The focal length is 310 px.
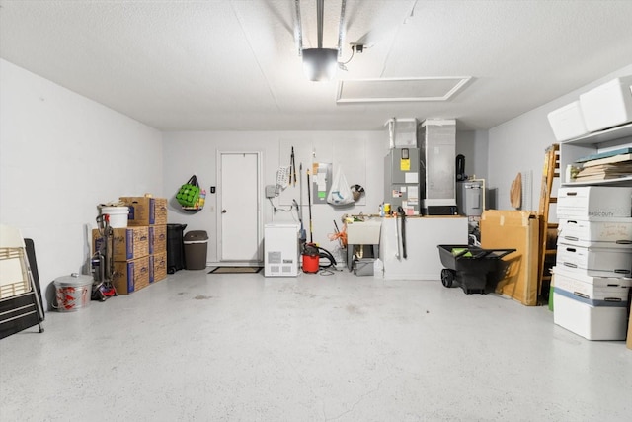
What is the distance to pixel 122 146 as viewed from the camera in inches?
189

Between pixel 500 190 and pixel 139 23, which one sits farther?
pixel 500 190

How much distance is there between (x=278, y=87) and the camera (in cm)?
366

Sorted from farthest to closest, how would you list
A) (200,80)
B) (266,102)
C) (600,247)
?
(266,102)
(200,80)
(600,247)

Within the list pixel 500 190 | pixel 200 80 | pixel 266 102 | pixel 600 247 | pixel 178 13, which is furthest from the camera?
pixel 500 190

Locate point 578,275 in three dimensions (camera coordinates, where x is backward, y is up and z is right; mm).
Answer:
(-2725, -569, 2324)

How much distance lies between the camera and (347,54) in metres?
2.86

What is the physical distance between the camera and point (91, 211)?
4.11m

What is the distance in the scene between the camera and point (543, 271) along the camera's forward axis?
3586mm

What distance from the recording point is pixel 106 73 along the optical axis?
3229 millimetres

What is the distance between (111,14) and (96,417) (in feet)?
8.52

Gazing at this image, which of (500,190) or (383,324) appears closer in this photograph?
(383,324)

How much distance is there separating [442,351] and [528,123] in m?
3.90

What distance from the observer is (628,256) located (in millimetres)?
2621

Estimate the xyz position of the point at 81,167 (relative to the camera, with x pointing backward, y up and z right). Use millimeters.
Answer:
(-3947, 558, -3012)

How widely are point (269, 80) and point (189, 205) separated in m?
3.08

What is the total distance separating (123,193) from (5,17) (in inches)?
115

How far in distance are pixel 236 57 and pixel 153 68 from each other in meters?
0.92

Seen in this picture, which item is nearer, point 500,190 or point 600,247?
point 600,247

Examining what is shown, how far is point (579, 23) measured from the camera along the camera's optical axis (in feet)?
7.56

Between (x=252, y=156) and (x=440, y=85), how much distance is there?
355cm

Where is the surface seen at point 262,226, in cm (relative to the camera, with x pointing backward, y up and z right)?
(-586, -30, -103)

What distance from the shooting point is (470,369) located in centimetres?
215
